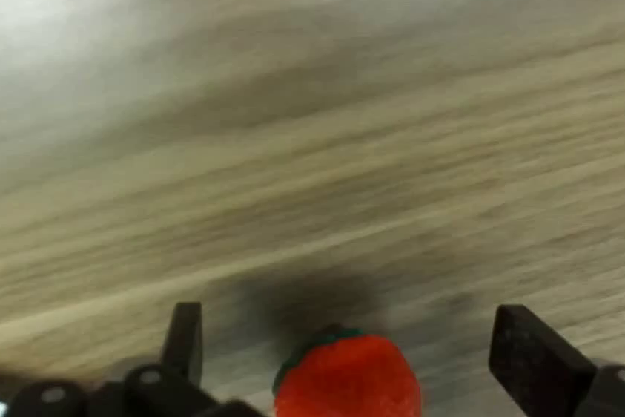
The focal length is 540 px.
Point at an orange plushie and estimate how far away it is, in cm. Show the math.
Position in the image: (348, 399)
Edges: (275, 391), (418, 382)
Size in the image = √((418 − 275)² + (391 − 382)²) = 143 px
Actual size ≈ 4.3 cm
Depth = focal length × actual size ÷ size in the image = 540 × 4.3 ÷ 143 = 16.2 cm
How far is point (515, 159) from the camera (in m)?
0.168
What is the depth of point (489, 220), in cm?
17.5
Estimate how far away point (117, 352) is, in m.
0.194
